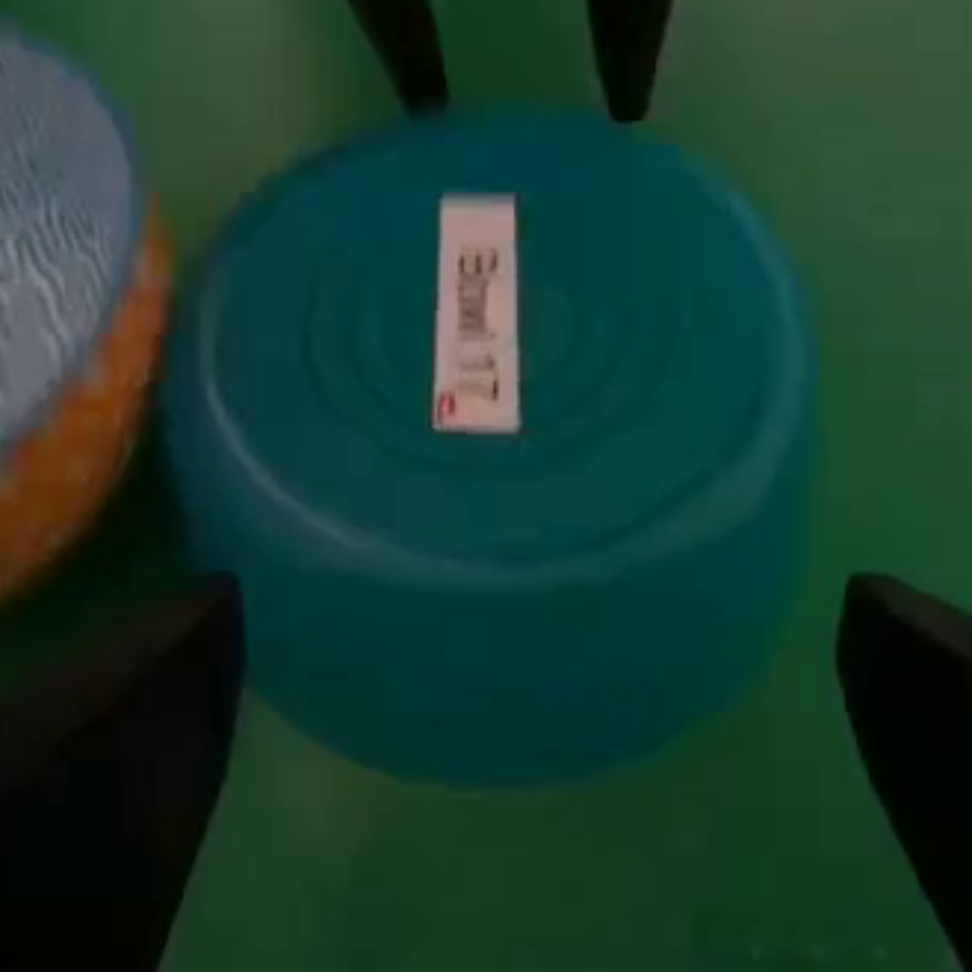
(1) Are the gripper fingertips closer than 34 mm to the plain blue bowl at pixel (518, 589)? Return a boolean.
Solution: True
